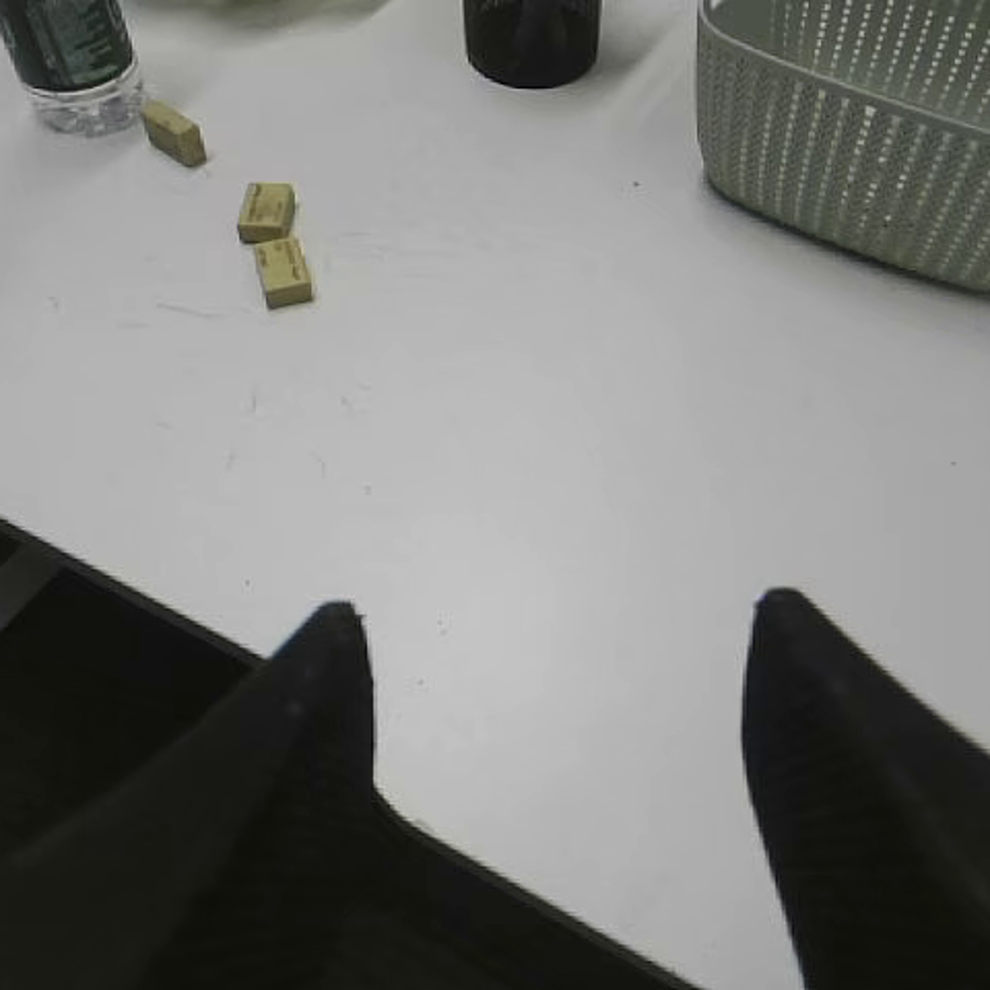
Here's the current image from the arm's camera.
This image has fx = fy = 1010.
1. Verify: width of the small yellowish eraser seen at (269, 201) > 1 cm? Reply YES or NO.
YES
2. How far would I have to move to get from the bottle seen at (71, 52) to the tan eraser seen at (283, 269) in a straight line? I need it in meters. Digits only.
0.161
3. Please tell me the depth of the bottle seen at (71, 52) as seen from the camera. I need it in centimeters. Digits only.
49.5
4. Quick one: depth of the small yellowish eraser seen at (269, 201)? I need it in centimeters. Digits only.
48.7
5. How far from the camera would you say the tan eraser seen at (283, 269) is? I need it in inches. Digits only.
18.1
